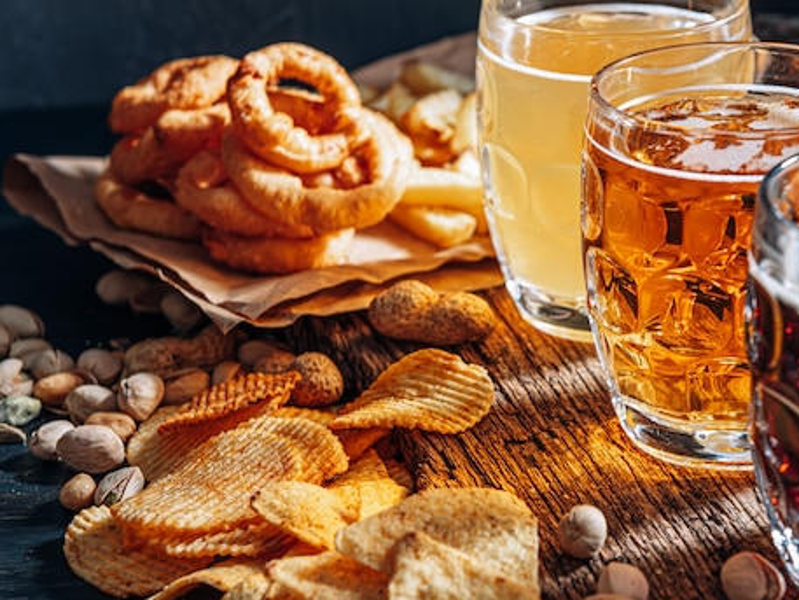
[INFO] depth at the mug dimpled glass at (698, 221): 666 millimeters.
[INFO] the tortilla chip at (453, 527) distance from viewpoint: 663 millimeters.
[INFO] foreground pick, the onion ring at (329, 200) vs the spot at pixel (677, 369): The spot at pixel (677, 369).
[INFO] closer: the spot at pixel (562, 322) or the spot at pixel (55, 65): The spot at pixel (562, 322).
[INFO] the pile of onion rings at (254, 158) z distance from camera: 836 millimeters.
